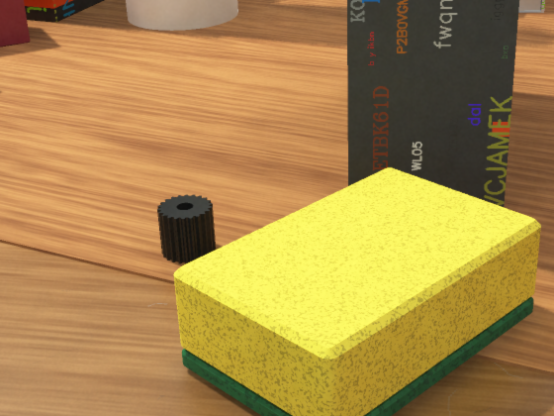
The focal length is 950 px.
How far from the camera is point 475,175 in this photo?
0.371 meters

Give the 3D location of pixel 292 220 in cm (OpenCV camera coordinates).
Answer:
(0.5, 0.4, 30.3)

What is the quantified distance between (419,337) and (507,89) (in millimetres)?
128

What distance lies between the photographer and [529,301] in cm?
30.8

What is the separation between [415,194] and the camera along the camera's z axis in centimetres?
31.6

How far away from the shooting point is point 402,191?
31.9 cm

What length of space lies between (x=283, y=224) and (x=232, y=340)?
0.160ft

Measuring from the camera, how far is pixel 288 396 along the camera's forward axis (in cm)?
25.7

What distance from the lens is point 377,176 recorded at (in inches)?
13.00

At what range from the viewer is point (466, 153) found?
0.366 metres

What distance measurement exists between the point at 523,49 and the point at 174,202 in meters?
0.294

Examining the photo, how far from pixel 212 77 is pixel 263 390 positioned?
0.302 meters

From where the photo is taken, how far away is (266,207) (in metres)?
0.390

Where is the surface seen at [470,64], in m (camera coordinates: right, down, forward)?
(0.071, -0.053, 0.351)

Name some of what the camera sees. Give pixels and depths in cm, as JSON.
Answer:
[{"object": "gear", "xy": [186, 228], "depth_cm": 34.5}, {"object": "sponge", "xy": [355, 303], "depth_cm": 25.8}]
